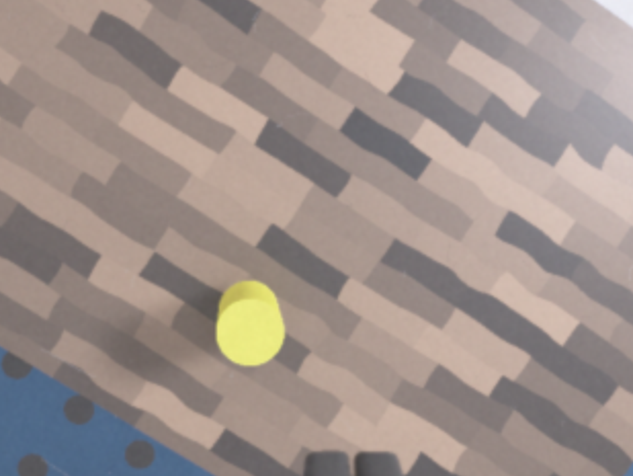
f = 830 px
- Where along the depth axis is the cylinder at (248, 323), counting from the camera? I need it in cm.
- About 40.4 centimeters
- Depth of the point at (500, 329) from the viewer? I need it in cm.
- About 48.2 centimeters
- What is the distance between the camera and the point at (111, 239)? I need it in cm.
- About 45.5 centimeters
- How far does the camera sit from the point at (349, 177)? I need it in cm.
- About 46.5 centimeters
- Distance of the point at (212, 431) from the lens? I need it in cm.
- About 47.1 centimeters
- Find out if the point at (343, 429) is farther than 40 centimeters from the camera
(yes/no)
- Yes
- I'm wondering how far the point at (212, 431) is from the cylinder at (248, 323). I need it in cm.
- About 9.9 centimeters
